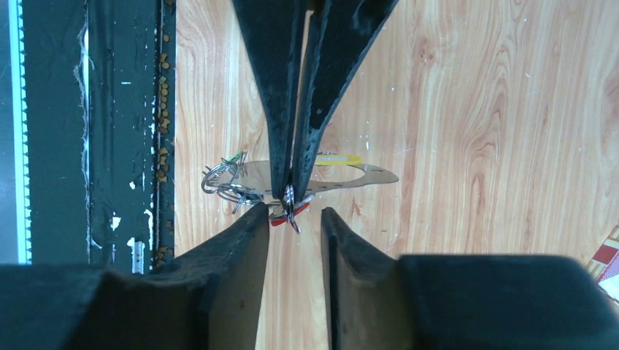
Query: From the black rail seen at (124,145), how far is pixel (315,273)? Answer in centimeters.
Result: approx 25.4 centimetres
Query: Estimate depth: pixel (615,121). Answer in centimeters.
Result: Its depth is about 40.6 centimetres.
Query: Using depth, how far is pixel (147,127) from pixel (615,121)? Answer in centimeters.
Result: roughly 57.6 centimetres
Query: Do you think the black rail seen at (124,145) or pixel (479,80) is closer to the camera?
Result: The black rail seen at (124,145), I think.
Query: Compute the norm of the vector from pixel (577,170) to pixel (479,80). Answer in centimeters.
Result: Roughly 18.7 centimetres in a straight line.
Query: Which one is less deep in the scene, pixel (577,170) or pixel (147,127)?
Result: Pixel (147,127), it seems.
